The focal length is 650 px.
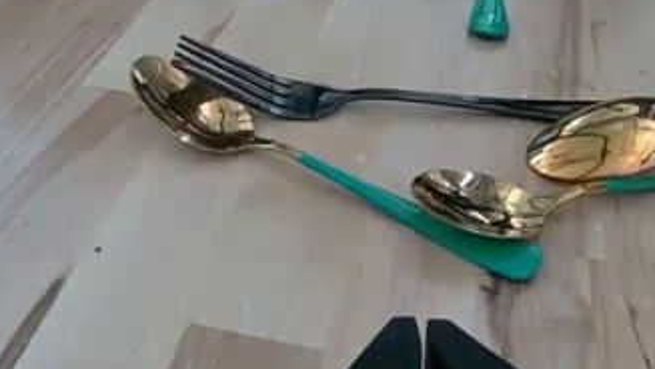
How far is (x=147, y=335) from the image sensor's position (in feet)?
0.660

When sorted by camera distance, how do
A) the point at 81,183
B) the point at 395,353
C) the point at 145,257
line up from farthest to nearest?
the point at 81,183, the point at 145,257, the point at 395,353

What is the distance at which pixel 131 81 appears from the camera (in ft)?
0.911

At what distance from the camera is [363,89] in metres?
0.291

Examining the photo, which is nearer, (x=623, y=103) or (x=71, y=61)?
(x=623, y=103)

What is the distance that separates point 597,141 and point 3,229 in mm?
223

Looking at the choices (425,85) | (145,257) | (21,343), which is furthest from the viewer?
(425,85)

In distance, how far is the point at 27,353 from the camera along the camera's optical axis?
196 millimetres

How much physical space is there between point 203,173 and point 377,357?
0.177 meters

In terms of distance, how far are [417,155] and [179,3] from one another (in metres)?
0.156

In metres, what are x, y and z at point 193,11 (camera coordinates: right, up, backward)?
(-0.066, 0.085, -0.335)

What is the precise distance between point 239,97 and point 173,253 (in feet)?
0.266

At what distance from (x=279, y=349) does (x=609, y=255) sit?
121 millimetres

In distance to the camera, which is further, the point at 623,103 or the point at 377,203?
the point at 623,103

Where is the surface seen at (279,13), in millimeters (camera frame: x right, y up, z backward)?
(-23, 85, -335)

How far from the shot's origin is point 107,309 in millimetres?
208

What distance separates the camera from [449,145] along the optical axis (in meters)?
0.265

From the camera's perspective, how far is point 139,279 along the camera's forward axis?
216mm

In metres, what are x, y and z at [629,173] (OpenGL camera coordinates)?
(0.118, 0.004, -0.248)

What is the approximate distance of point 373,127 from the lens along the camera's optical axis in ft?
0.894

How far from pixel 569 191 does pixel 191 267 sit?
5.59 inches

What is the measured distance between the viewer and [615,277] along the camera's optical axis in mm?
218

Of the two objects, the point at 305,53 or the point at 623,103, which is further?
the point at 305,53
